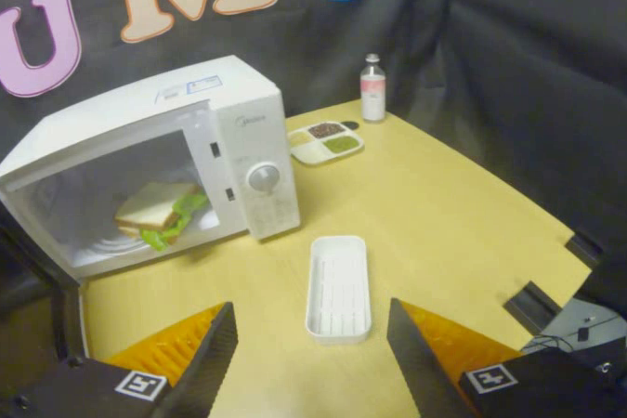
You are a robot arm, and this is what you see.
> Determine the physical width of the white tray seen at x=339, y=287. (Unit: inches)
3.1 in
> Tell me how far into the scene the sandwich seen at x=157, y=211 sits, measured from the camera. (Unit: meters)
0.399 m
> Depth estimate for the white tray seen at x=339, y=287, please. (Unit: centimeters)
36.5 cm
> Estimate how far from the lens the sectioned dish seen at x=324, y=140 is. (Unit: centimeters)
65.6 cm
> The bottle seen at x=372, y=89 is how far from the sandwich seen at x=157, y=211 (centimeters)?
54.7 cm
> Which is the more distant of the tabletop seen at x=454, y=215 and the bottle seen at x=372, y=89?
The bottle
